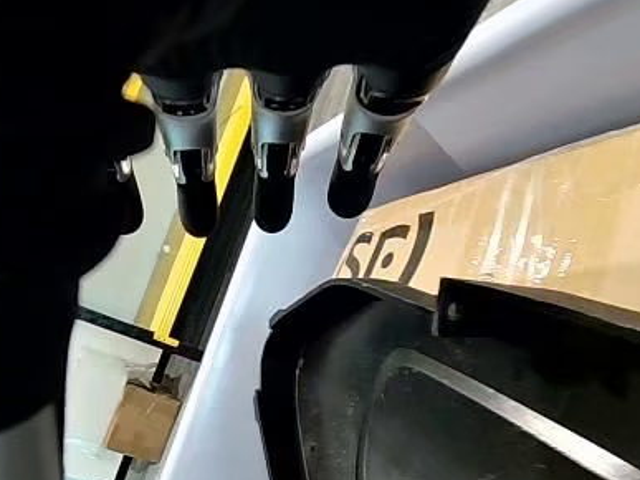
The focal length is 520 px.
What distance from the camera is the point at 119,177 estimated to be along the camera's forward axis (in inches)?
2.38

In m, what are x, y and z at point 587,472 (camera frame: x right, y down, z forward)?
(0.075, 0.066, 0.153)

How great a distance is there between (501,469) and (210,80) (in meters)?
0.147

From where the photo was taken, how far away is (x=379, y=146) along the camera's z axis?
0.505 feet

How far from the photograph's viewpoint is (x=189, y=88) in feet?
0.416

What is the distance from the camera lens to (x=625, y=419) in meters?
0.151

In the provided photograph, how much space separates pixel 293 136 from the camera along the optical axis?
0.519ft

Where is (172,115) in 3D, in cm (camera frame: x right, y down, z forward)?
(-3.9, -3.3, 14.0)

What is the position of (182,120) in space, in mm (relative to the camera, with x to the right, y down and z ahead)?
(-37, -32, 141)

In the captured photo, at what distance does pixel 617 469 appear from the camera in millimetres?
148

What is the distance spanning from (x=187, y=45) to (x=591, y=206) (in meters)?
0.177

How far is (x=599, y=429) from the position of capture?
155mm

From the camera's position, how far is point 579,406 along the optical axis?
16.1cm

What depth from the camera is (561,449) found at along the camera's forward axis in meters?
0.160
